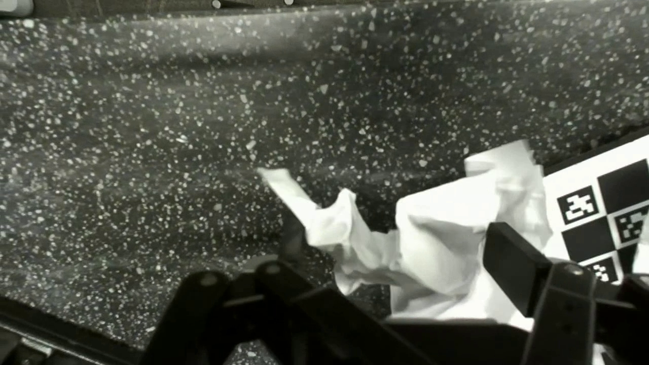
Work out which of pixel (78, 326) and pixel (467, 338) is closer to the camera.
That would be pixel (467, 338).

which is nearer, pixel (482, 44) or pixel (129, 245)
Pixel (482, 44) is closer to the camera.

Estimate how far from the lens pixel (312, 92) is.
Somewhere near 16 centimeters.

Find the distance between pixel (221, 245) and the camera.
That's 19 centimeters.

depth of pixel (78, 19)
Close to 15 centimeters.

